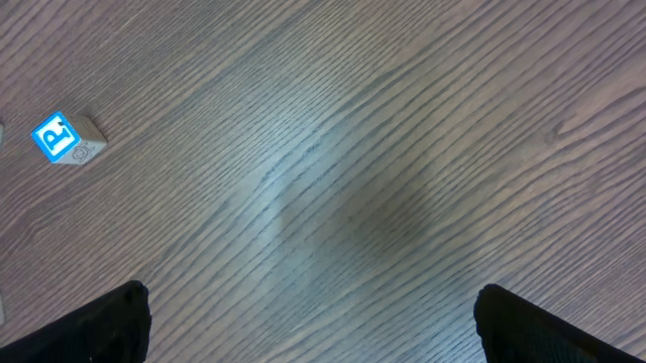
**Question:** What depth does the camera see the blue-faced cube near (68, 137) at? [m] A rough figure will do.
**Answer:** ~0.25 m.

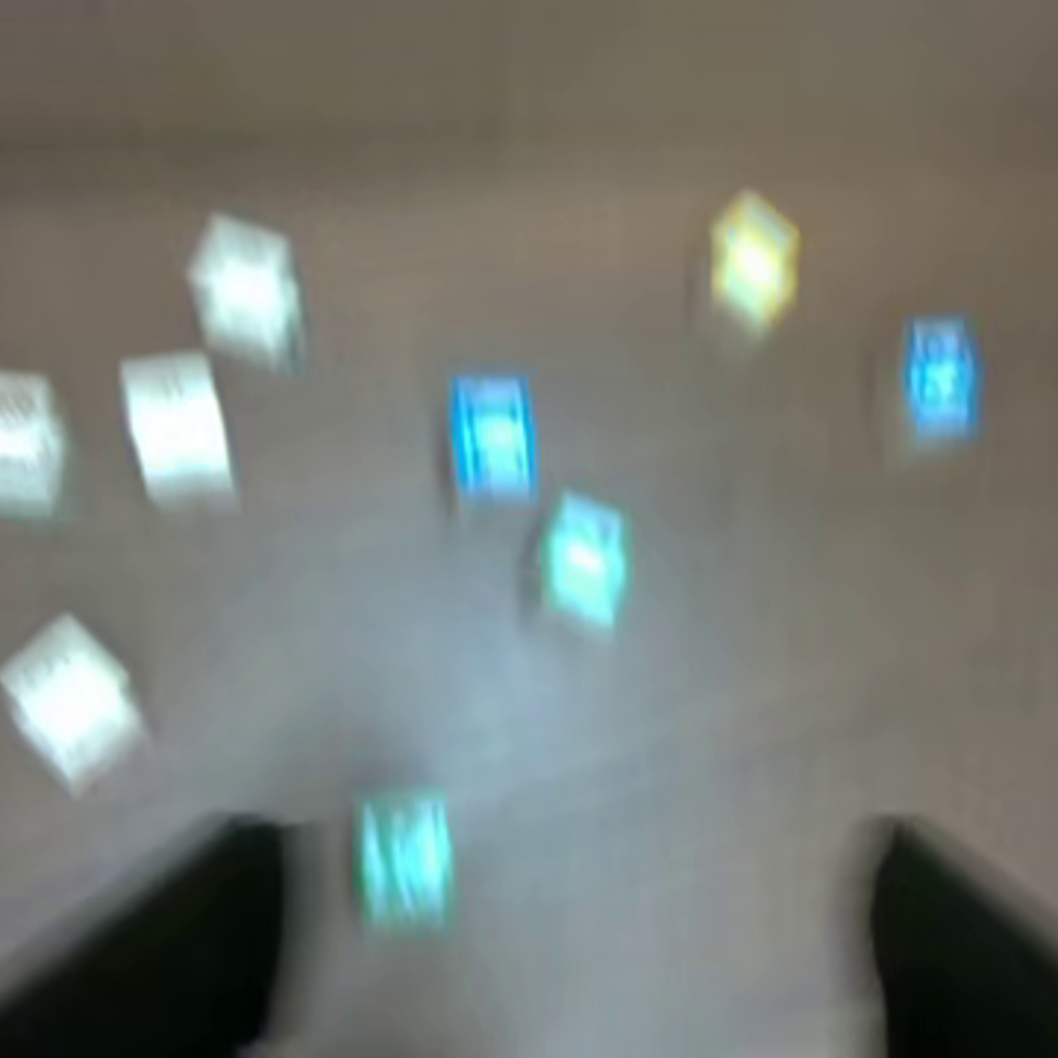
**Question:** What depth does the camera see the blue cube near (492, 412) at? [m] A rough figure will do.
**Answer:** ~0.35 m.

